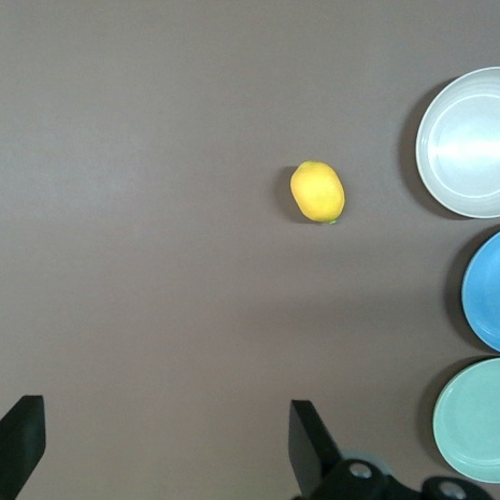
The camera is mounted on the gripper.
Question: how wide is the yellow lemon, more than 13 cm?
Answer: no

Question: Along its longest axis, how long is the yellow lemon? No need to be exact.
Answer: 9 cm

Question: distance camera the mint green plate at x=489, y=419
No need to be exact.
Answer: 63 cm

Question: dist the mint green plate at x=489, y=419 to the beige plate at x=479, y=142? No need to be exact.
Answer: 41 cm

